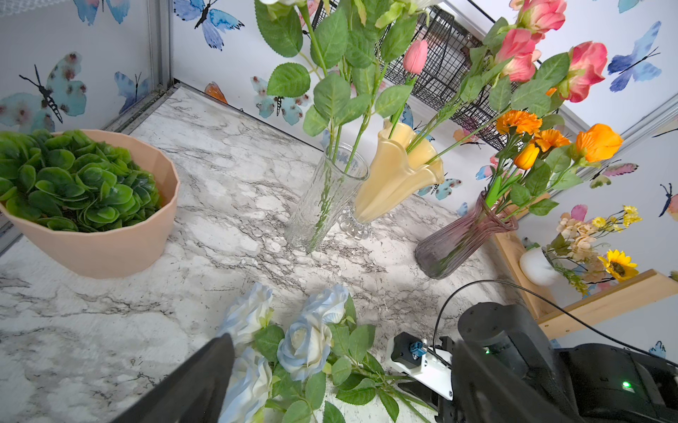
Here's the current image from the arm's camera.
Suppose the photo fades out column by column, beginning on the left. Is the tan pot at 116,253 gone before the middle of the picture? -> Yes.
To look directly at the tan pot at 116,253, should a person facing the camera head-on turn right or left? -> Right.
